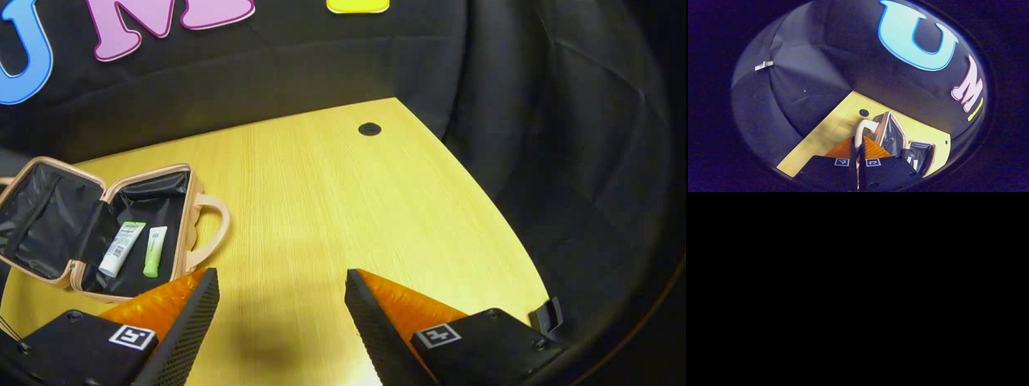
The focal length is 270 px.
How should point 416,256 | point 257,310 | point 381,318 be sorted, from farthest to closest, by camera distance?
point 416,256
point 257,310
point 381,318

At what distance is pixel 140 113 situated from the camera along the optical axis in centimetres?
49.3

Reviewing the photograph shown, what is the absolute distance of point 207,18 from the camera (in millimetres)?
363

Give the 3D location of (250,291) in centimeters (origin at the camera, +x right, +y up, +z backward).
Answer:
(-13.0, -17.4, -36.2)

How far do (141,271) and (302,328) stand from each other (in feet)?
0.947

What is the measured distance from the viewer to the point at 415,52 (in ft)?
2.018

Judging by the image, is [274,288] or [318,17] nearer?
[274,288]

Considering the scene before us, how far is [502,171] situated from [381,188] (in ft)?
1.798

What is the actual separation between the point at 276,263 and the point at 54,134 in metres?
0.755

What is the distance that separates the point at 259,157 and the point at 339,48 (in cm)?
35.7

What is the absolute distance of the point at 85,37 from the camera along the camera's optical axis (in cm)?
25.0

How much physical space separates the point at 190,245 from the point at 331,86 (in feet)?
1.775

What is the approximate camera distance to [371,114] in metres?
0.697

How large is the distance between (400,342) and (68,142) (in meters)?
0.911

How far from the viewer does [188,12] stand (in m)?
0.332

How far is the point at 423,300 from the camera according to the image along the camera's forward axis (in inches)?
4.59

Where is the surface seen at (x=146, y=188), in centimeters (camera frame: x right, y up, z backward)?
(-40.7, 0.0, -44.8)

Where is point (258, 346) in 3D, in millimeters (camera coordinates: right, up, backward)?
(-96, -249, -300)

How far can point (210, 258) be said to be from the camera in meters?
0.395

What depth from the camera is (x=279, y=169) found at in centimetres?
55.7

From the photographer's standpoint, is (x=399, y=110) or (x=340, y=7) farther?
(x=399, y=110)

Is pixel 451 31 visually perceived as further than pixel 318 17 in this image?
Yes

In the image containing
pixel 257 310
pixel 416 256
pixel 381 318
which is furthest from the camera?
pixel 416 256
